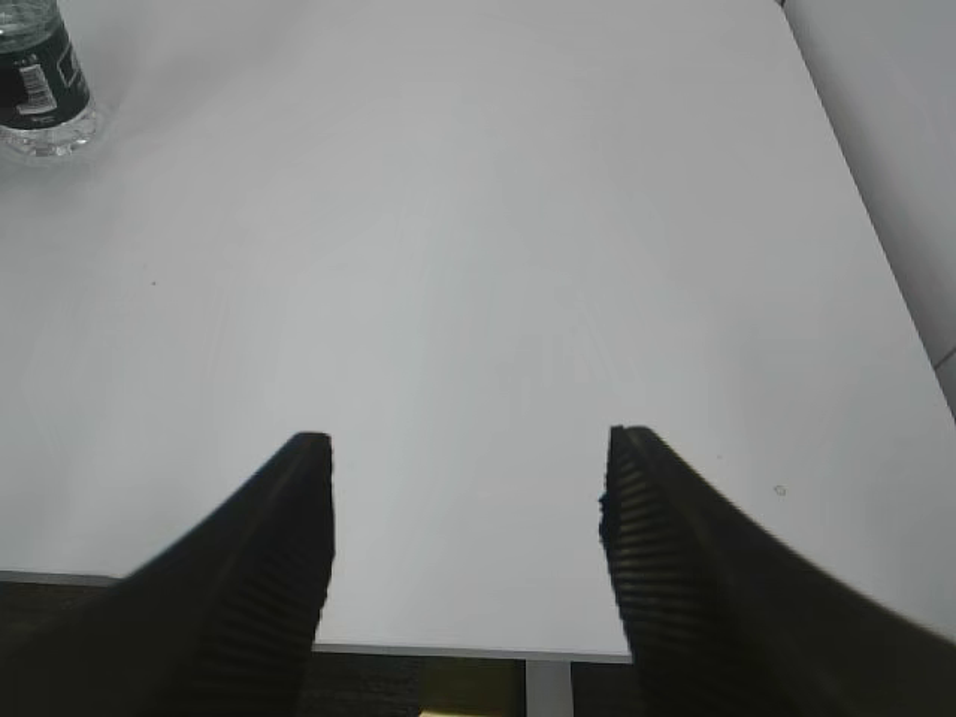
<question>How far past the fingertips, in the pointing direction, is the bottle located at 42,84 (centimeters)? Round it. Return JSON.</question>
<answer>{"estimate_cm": 32}</answer>
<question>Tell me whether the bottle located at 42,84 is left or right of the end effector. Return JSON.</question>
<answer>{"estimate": "left"}</answer>
